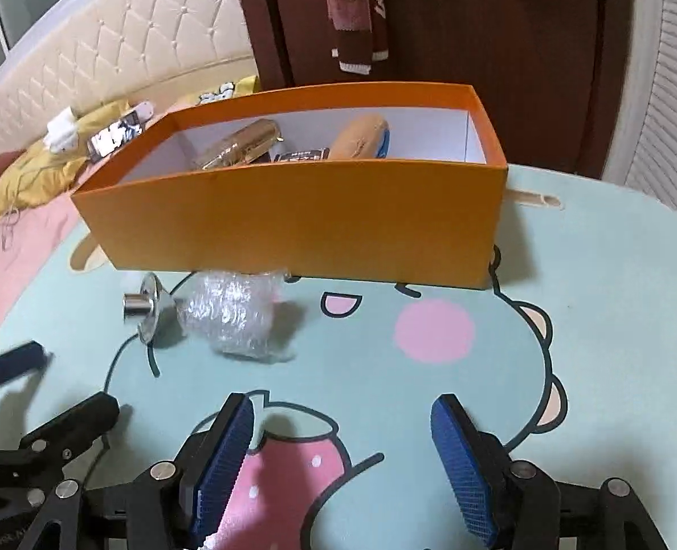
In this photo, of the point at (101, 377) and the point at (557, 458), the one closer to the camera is the point at (557, 458).
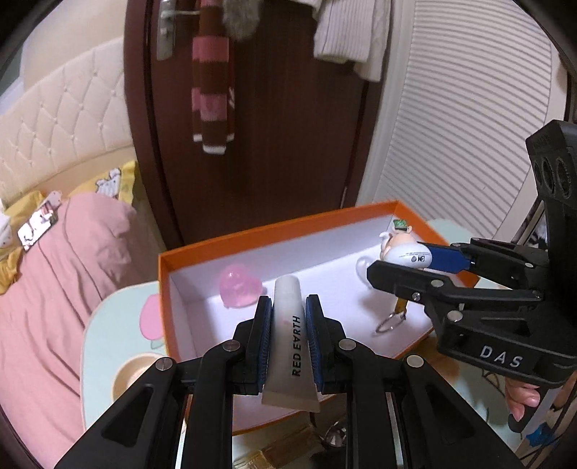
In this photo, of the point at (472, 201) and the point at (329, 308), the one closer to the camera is the point at (329, 308).
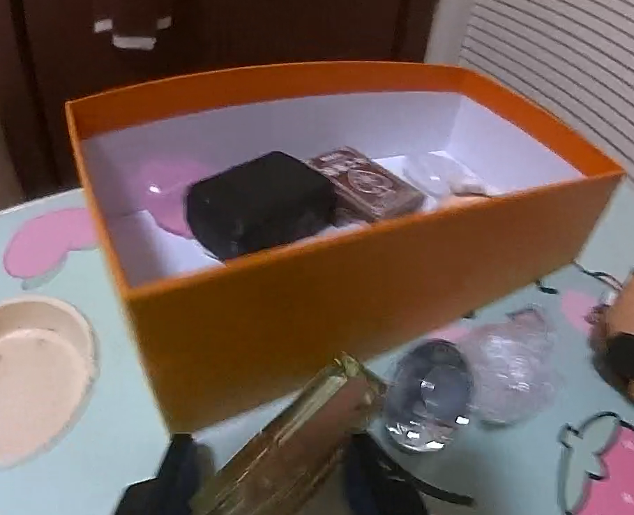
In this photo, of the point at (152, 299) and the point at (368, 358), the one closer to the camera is the point at (152, 299).
